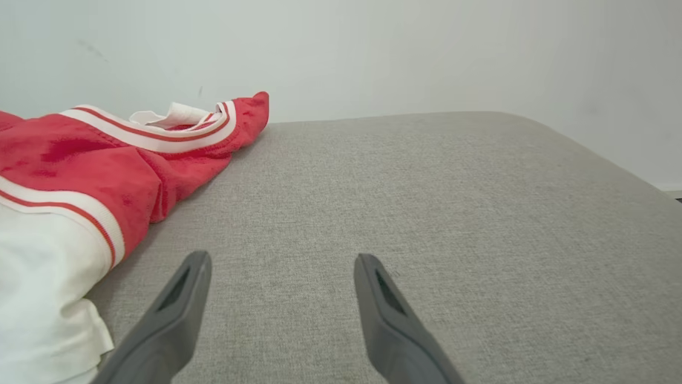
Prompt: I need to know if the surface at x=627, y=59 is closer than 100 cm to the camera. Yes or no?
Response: yes

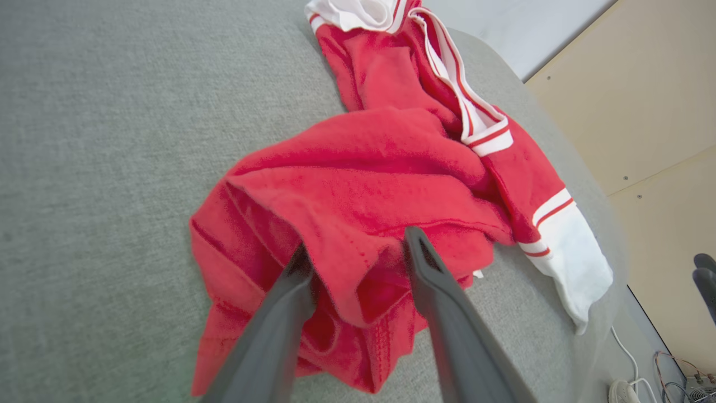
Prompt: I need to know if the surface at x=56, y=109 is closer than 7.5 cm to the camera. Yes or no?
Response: no

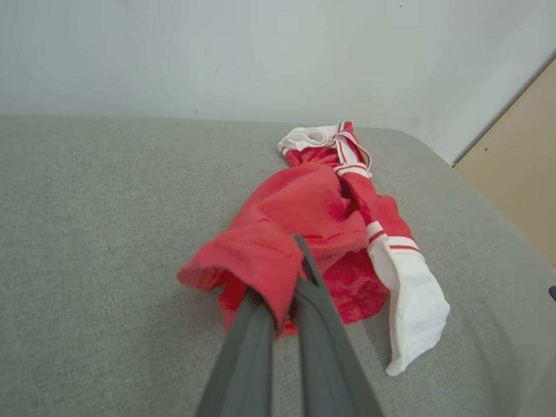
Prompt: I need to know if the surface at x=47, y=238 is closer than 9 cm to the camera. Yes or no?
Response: no

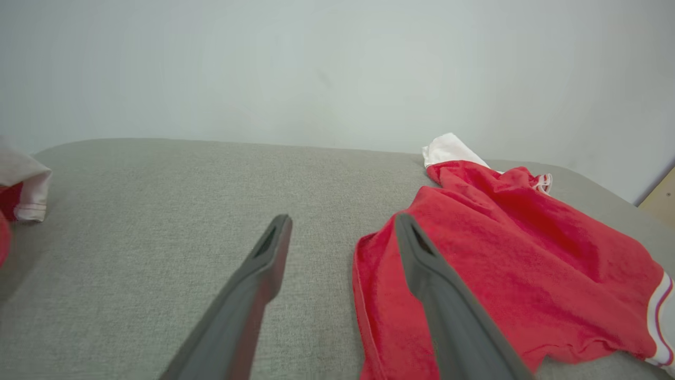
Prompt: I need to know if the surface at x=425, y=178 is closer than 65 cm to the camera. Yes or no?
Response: yes

